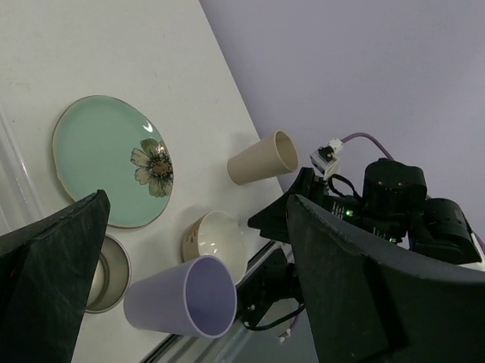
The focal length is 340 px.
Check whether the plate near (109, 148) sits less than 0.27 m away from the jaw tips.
no
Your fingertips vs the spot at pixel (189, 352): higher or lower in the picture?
In the picture, the fingertips appear higher than the spot at pixel (189, 352).
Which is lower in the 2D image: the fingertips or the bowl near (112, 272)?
In the 2D image, the bowl near (112, 272) appears lower than the fingertips.
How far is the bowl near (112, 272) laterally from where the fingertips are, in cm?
10 cm left or so.
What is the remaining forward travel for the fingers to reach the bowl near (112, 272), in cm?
The bowl near (112, 272): 6 cm.
